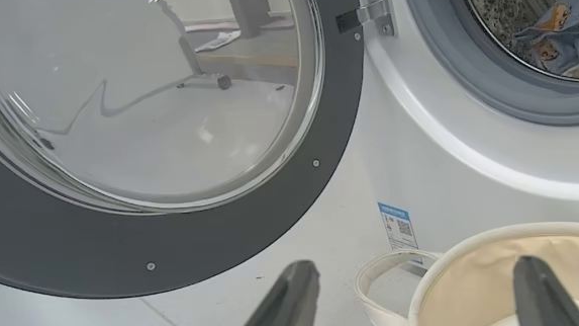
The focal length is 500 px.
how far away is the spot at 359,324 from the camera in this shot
0.778 m.

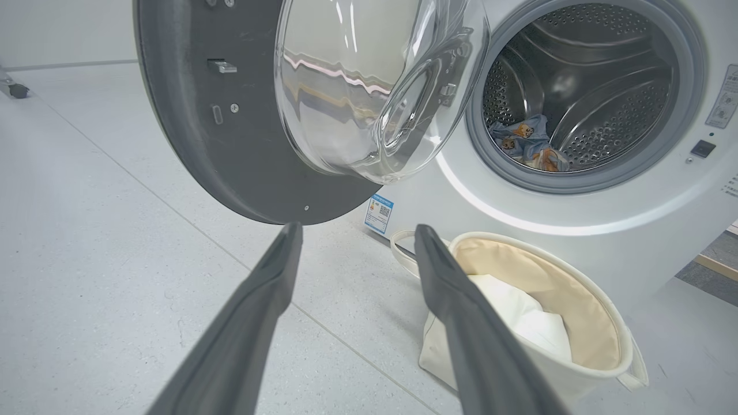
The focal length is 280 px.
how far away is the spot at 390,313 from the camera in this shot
0.649 m.

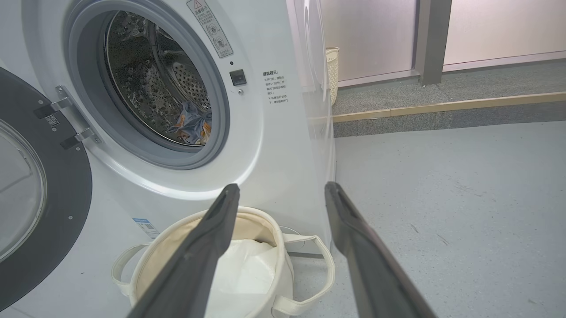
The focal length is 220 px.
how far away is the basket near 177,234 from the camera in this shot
0.514 m.

